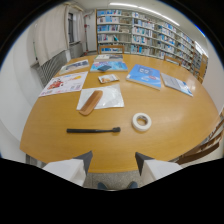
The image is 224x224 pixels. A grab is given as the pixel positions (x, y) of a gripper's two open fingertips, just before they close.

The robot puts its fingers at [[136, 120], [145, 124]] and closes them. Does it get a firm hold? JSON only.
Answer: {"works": false, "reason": "too_narrow"}

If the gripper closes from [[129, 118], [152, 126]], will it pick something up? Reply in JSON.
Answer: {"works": true}

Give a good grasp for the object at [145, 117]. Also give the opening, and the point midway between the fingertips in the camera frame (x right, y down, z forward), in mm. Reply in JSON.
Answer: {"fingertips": [[130, 117], [152, 128]], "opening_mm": 87, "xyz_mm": [99, 34, 284]}

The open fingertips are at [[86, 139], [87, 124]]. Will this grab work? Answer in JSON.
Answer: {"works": true}

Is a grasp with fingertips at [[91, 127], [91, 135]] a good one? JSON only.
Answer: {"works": true}

